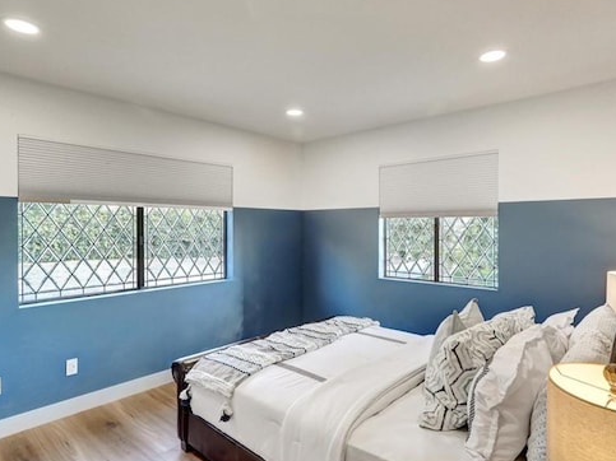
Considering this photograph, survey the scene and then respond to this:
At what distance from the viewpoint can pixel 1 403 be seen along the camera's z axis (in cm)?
265

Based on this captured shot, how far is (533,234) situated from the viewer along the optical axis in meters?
3.07

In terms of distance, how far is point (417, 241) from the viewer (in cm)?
388

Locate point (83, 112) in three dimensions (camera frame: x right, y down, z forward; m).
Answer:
(-1.77, -0.93, 3.03)

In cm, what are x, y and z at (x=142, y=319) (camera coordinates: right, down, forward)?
(-146, 78, 337)

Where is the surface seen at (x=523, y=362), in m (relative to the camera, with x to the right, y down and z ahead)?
(0.80, 0.49, 1.39)

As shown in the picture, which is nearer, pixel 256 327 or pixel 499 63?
pixel 499 63

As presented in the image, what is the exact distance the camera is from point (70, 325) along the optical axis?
2963mm

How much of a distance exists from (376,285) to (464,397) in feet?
8.19

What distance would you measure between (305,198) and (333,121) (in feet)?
4.01

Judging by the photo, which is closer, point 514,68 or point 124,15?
point 124,15

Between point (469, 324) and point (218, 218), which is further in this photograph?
point (218, 218)

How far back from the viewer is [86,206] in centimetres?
314

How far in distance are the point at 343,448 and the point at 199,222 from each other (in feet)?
9.35

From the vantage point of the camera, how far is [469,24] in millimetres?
2005

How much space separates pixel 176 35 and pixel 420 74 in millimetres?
1614

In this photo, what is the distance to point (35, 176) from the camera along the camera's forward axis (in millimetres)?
2795

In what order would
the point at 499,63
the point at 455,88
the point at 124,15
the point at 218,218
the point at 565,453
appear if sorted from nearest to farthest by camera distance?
the point at 565,453, the point at 124,15, the point at 499,63, the point at 455,88, the point at 218,218

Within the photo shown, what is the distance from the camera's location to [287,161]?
4.66 m

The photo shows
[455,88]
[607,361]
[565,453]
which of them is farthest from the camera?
[455,88]

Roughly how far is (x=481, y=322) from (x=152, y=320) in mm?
2740

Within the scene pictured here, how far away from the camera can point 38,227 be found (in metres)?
2.90

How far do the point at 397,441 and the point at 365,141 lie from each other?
3.22m
